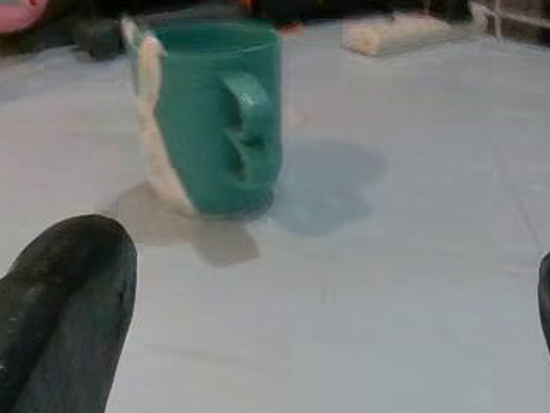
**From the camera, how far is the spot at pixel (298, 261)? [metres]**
~0.313m

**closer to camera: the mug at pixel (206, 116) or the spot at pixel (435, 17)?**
The mug at pixel (206, 116)

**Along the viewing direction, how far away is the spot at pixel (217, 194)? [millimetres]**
~327mm

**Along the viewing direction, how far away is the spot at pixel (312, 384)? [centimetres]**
~23.6cm

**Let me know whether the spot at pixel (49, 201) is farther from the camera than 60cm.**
Nope

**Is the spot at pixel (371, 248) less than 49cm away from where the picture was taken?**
Yep

